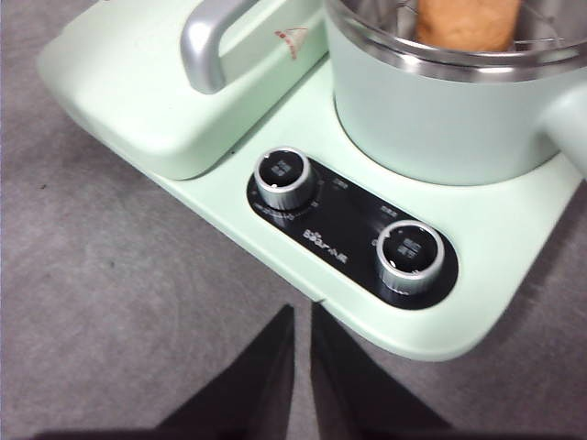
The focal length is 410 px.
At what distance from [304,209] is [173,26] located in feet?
0.542

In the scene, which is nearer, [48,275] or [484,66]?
[484,66]

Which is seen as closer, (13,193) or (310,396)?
(310,396)

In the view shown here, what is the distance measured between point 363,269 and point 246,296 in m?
0.098

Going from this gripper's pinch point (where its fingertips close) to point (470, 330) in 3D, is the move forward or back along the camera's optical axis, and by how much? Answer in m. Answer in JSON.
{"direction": "forward", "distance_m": 0.078}

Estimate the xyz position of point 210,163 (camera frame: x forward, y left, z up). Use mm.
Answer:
(266, 58, 35)

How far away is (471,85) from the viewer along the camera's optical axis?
0.175 metres

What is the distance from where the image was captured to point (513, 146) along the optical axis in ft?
0.679

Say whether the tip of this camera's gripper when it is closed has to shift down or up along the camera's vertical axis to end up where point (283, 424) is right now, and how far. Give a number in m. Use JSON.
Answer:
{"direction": "down", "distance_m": 0.021}

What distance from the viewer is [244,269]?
11.60 inches

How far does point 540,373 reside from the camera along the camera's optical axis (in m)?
0.237

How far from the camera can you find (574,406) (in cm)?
22.6

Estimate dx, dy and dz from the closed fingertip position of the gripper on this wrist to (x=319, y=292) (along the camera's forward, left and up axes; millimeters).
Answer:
(98, -9, -10)

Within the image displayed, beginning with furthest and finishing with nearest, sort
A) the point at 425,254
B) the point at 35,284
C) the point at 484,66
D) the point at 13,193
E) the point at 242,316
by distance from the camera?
the point at 13,193 → the point at 35,284 → the point at 242,316 → the point at 425,254 → the point at 484,66

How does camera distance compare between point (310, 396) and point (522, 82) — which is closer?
point (522, 82)

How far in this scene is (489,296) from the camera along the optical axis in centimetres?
20.8

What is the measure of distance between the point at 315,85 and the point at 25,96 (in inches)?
12.76

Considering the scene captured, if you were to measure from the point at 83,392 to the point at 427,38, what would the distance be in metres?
0.297

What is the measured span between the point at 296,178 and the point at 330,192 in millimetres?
26

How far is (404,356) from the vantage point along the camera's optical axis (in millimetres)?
210

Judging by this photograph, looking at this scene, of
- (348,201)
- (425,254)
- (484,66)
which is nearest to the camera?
(484,66)

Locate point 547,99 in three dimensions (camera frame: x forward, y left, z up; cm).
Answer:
(18.0, -10.7, 5.2)

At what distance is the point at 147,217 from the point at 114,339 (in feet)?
0.312

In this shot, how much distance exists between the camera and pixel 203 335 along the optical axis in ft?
0.902

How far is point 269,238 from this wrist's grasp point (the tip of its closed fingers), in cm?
12.0

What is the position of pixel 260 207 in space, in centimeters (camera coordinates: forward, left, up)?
(25.0, 2.4, 0.7)

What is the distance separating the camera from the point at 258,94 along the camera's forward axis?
0.884ft
